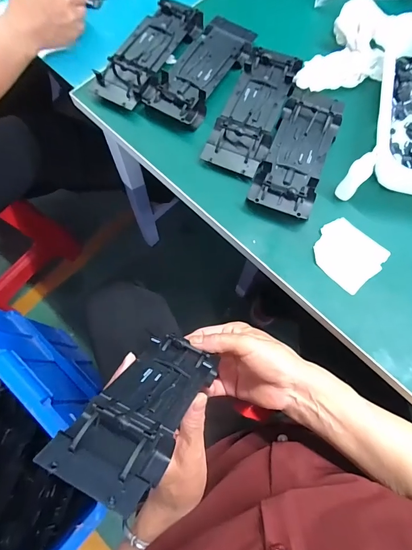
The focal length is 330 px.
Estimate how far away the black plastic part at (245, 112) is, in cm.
42.9
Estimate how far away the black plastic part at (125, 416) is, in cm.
27.7
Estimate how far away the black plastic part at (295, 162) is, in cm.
41.0
